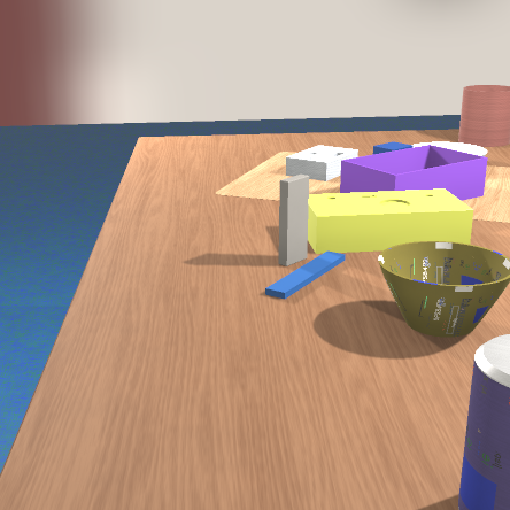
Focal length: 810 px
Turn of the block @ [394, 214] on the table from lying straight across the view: 7°
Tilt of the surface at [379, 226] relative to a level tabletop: 90°
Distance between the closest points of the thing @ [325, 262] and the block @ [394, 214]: 1.2 centimetres
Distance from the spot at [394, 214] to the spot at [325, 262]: 10.9 centimetres
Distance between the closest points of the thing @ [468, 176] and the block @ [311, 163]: 8.6 centimetres
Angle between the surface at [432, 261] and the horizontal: 66°
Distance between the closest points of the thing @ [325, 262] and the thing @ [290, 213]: 1.6 centimetres
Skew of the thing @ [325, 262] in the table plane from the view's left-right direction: 58°
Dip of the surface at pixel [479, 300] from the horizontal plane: 66°
